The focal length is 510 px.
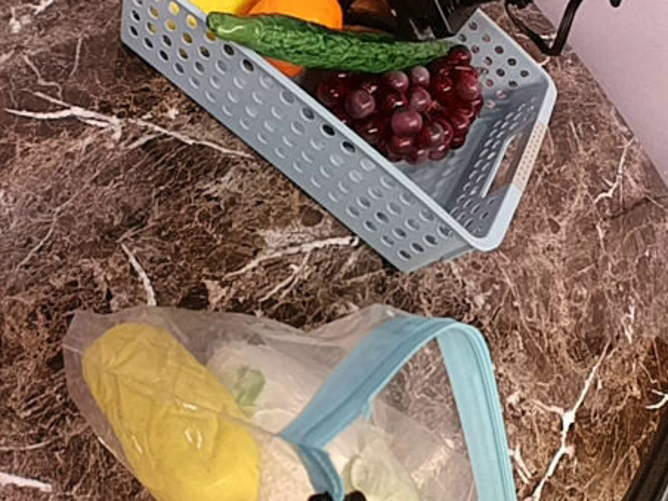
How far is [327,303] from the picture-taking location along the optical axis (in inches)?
12.69

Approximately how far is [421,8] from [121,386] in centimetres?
27.7

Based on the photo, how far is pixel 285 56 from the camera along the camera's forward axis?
10.52 inches

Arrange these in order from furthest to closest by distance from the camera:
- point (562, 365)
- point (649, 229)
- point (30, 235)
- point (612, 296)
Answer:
point (649, 229)
point (612, 296)
point (562, 365)
point (30, 235)

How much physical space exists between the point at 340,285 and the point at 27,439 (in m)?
0.213

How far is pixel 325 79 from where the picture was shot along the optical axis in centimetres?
34.2

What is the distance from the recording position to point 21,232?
0.835 ft

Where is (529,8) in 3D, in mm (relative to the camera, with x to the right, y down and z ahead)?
(265, -325, 596)

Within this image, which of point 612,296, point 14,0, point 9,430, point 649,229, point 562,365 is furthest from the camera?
point 649,229

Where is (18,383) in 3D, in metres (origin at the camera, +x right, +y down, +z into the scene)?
(-0.168, 0.072, 0.228)

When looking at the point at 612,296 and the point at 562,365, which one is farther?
the point at 612,296

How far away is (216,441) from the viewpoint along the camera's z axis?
0.170 m

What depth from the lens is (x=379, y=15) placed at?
0.331 meters

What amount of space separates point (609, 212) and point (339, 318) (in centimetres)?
36.0

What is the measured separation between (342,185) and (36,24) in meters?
0.252

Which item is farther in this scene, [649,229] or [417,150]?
[649,229]

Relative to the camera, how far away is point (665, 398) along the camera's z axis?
0.447 meters

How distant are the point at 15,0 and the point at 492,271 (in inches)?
16.90

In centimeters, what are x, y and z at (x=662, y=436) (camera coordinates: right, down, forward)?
(34.1, 19.3, 42.6)

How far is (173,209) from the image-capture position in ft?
0.985

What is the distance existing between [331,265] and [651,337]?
375mm

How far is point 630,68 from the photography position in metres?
0.615

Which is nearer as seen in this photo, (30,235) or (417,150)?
(30,235)
